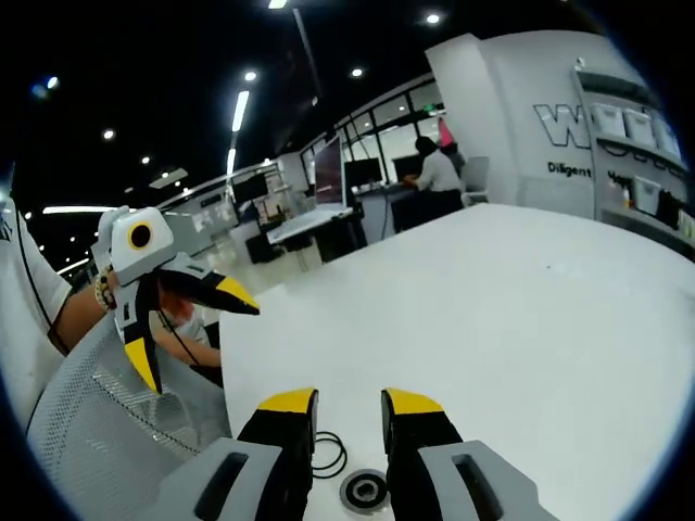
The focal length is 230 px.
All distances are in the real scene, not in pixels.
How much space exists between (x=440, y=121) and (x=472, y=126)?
1.135 ft

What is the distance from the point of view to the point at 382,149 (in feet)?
11.227

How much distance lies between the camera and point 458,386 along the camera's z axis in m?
0.202

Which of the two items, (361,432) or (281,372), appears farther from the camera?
(281,372)

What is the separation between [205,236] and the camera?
3.922 m

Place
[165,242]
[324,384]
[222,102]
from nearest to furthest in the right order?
[165,242] → [324,384] → [222,102]

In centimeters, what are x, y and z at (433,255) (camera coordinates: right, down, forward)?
(19.9, -4.9, 52.0)

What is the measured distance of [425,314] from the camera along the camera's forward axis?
332 mm

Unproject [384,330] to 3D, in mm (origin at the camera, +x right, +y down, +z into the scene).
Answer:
(49, 78, 320)

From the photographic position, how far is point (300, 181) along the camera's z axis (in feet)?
15.205

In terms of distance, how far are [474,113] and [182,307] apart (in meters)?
2.595

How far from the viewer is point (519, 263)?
38.6 centimetres

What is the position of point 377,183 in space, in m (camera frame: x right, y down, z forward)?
(0.328, -1.122, 2.620)

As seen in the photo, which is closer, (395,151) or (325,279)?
(325,279)

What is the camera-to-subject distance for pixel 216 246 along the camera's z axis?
3949mm

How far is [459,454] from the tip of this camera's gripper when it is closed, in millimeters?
86

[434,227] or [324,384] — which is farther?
[434,227]

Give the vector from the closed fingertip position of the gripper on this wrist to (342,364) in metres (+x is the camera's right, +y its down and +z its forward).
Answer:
(-0.014, 0.050, 0.152)

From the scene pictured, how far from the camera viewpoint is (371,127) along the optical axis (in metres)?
3.343

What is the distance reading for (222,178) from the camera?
398.5 cm

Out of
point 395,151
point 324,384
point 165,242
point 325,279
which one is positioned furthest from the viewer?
point 395,151

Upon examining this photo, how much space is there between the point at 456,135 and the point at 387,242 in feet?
6.783

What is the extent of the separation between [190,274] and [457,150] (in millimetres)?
2493

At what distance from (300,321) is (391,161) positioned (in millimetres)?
3551

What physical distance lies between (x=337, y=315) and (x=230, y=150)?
4.553 meters

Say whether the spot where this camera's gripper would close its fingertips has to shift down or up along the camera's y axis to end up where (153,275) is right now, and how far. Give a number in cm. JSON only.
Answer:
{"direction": "up", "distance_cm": 6.3}

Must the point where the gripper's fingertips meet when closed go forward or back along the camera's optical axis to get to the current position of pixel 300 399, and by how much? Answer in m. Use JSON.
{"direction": "back", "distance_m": 0.031}
